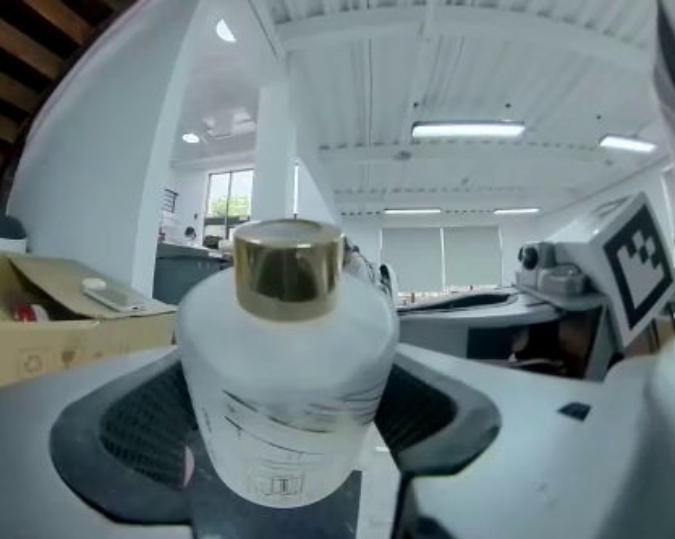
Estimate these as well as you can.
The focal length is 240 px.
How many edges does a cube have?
Twelve edges
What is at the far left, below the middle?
An open cardboard box
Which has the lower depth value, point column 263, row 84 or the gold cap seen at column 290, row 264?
the gold cap seen at column 290, row 264
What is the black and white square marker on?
The black and white square marker is on the white block-like object at the right.
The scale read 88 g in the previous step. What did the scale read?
The scale read 88 g.
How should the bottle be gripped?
Hold it gently but firmly around the body and keep it upright.
